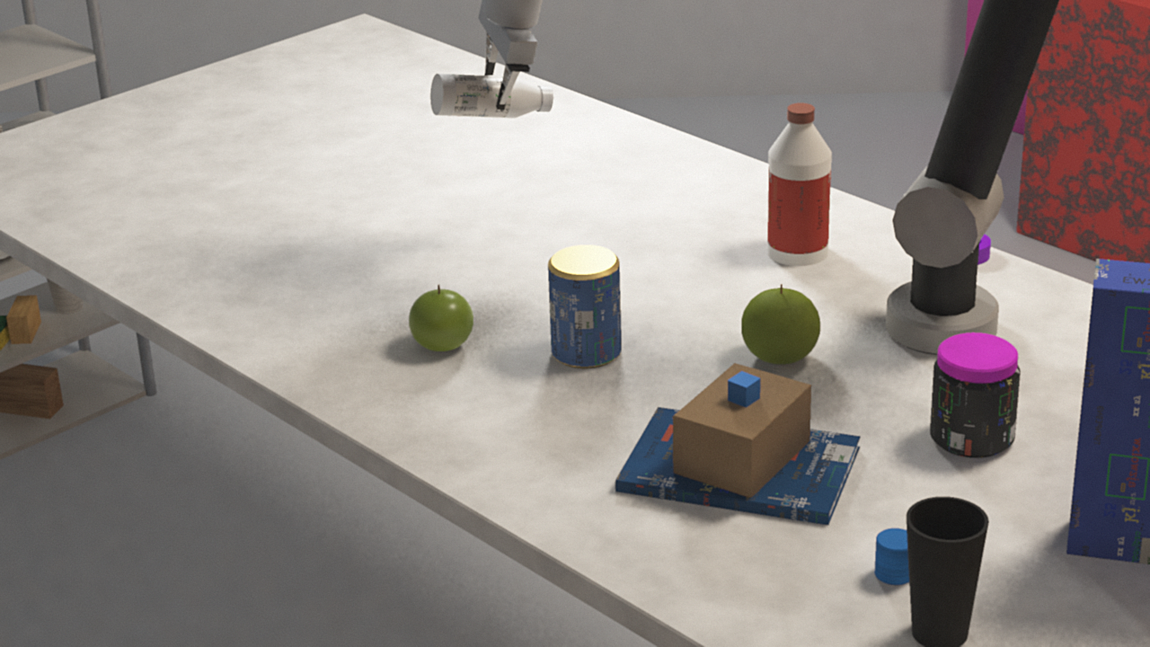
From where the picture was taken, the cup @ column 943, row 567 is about 1.66m away.
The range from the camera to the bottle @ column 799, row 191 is 2.29m.
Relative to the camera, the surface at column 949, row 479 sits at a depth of 1.93m.
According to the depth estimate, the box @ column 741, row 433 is 1.87m from the camera.
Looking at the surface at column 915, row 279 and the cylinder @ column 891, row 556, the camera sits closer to the cylinder @ column 891, row 556.
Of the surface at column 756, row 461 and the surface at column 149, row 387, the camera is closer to the surface at column 756, row 461.
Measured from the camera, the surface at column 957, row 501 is 1.70m away.
